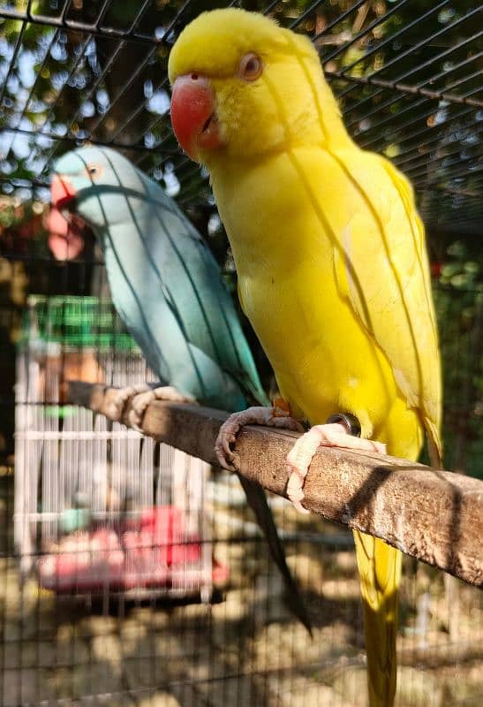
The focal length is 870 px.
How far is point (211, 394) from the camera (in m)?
0.526
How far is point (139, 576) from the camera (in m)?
0.682
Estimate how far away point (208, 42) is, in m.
0.350
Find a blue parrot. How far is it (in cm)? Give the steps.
Pixel: (168, 298)
Edges: (86, 146), (309, 630)
Size in the image = sqrt((309 - 86)^2 + (630 - 146)^2) = 533 px
Physical size: about 33.0 cm
Depth = focal length * physical size / size in the image = 870 * 33.0 / 533 = 53.9 cm
